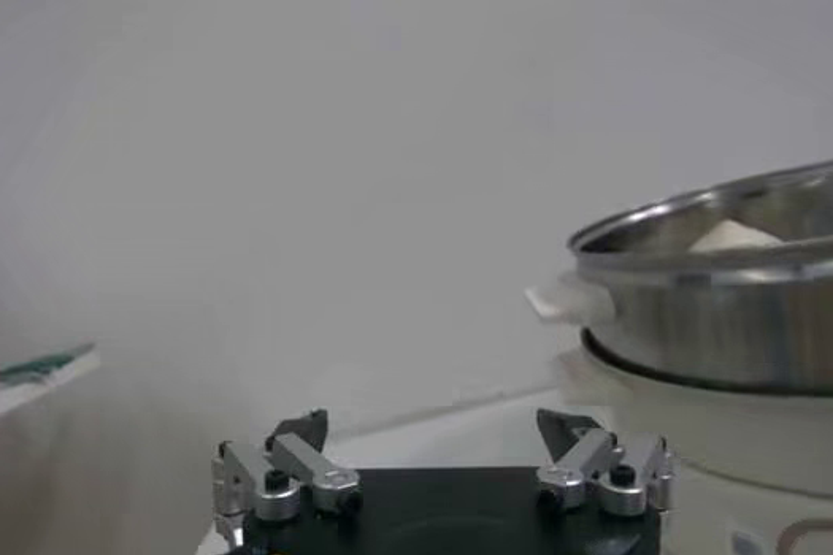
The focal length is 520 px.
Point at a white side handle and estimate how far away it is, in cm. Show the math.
Position in the image: (568, 300)
Edges: (540, 317), (605, 288)
Size in pixels = √((605 - 540)² + (317 - 288)²) = 71 px
Real size ≈ 4.3 cm
Depth = focal length × real size / size in pixels = 520 × 4.3 / 71 = 31.5 cm
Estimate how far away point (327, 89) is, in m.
0.614
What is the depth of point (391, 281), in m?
0.659
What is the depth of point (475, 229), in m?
0.644
